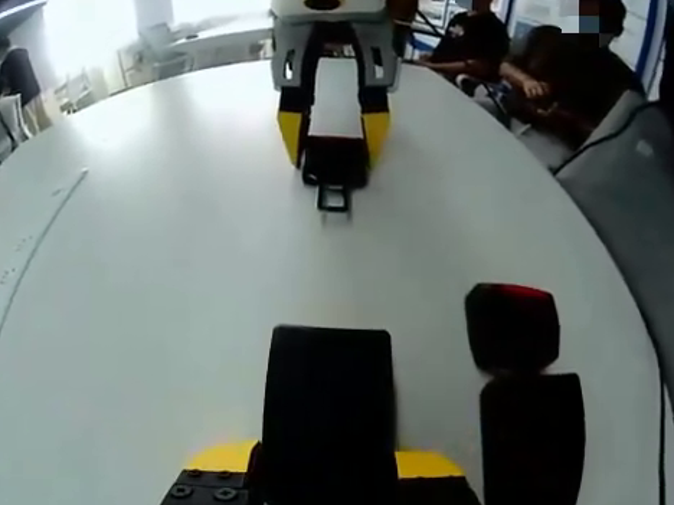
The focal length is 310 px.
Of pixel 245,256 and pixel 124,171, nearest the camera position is pixel 245,256.
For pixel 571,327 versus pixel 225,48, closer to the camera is pixel 571,327.
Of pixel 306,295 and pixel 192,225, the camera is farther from pixel 192,225.
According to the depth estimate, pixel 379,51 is 20.1 cm from the camera.
